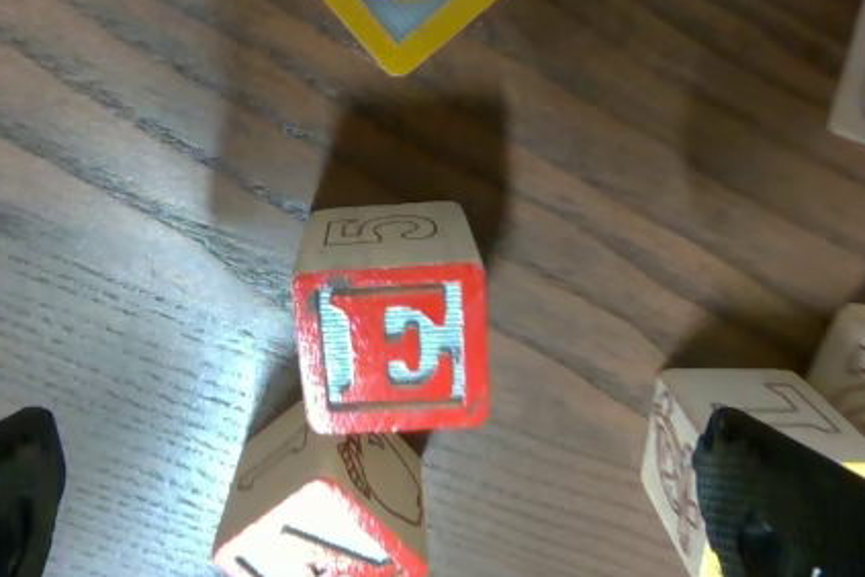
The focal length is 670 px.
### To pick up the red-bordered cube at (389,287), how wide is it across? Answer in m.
Close to 0.029 meters.

